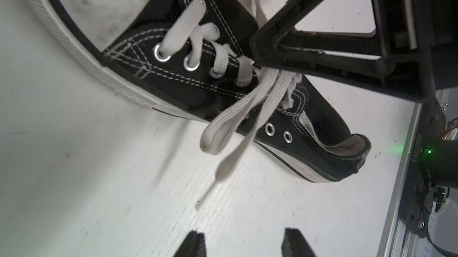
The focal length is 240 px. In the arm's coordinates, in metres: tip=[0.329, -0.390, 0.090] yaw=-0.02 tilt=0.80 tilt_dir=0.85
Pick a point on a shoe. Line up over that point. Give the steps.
Shoe: pixel (153, 25)
Spot straight below the gripper: (181, 198)
Error right in the image ≈ -0.032 m
Error up in the image ≈ 0.087 m
Image right, in the arm's axes = (cos(yaw), sin(yaw)) = (cos(-0.02), sin(-0.02)) = (1.000, -0.020)
Image up, in the arm's axes = (-sin(yaw), cos(yaw)) = (0.020, 1.000)
Move = error right × image right + error up × image up = -0.032 × (1.000, -0.020) + 0.087 × (0.020, 1.000) = (-0.030, 0.088) m
Goal = tip + move = (0.329, -0.390) + (-0.030, 0.088) = (0.299, -0.302) m
Length of the move = √((-0.030)² + 0.088²) = 0.093 m
Lined up before the move (within 0.02 m)? 0.093 ≥ 0.02, so no
